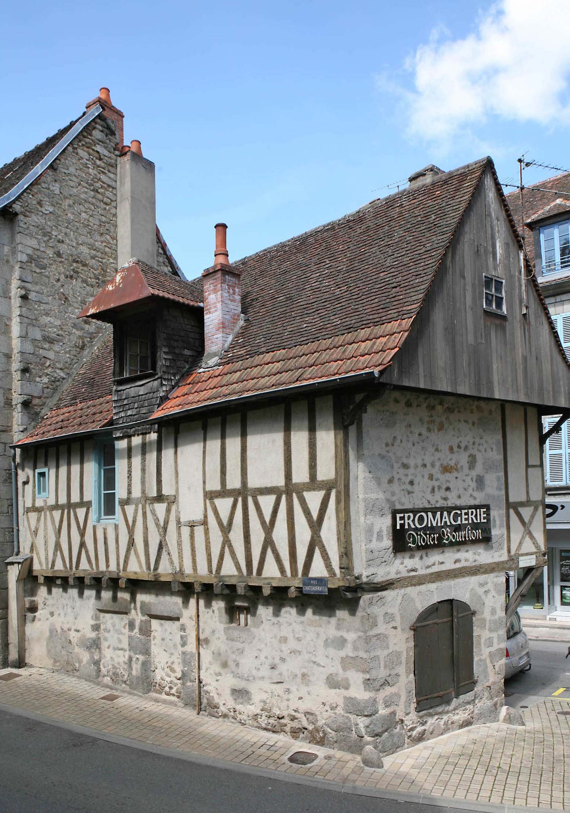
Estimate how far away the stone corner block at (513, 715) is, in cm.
925.8
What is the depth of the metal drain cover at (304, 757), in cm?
769.1
